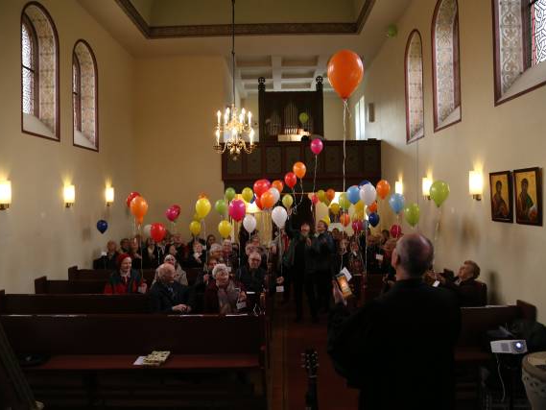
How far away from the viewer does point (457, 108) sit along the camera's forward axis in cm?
881

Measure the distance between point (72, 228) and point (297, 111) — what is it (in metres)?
9.97

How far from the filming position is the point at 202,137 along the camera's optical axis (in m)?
14.9

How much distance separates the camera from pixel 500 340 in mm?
4950

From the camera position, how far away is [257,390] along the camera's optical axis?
19.6 feet

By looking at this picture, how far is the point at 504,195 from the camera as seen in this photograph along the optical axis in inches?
267

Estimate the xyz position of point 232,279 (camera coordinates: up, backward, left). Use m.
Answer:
(-1.04, -6.82, 0.56)

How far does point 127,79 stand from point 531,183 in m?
11.6

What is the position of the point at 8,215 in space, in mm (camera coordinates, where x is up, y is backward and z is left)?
(-170, -7994, 4267)

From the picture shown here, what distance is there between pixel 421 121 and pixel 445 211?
9.66ft

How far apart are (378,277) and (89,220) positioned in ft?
21.7

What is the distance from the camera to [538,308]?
5.97 metres

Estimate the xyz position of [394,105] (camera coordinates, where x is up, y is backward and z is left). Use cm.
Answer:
(261, -1279, -319)

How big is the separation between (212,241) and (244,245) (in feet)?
3.72

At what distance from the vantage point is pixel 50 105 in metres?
9.83

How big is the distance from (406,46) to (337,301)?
33.5 ft

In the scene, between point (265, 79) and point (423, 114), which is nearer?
point (423, 114)

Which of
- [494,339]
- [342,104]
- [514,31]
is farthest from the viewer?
[342,104]

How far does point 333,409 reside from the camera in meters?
5.33

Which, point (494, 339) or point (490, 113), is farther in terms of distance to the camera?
point (490, 113)

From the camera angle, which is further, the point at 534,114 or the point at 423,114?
the point at 423,114

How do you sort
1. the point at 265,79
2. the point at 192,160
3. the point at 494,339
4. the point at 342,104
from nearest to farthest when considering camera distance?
the point at 494,339 < the point at 192,160 < the point at 265,79 < the point at 342,104

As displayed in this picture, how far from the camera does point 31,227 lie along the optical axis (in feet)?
28.6
